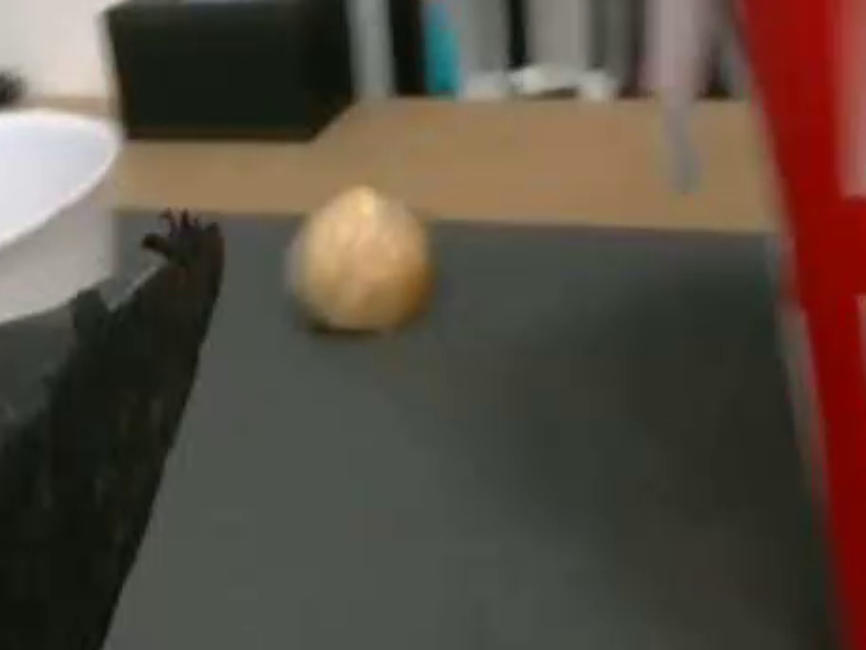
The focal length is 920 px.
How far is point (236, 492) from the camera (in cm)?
44.8
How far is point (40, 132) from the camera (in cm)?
58.1
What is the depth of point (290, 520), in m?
0.430
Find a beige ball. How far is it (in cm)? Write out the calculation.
Pixel: (362, 274)
Opposite edges: (290, 260), (430, 260)
Apparent span = 430 - 290 = 140 px
Real span: about 8.3 cm
Distance from the camera = focal length * real span / apparent span = 920 * 8.3 / 140 = 54.5 cm
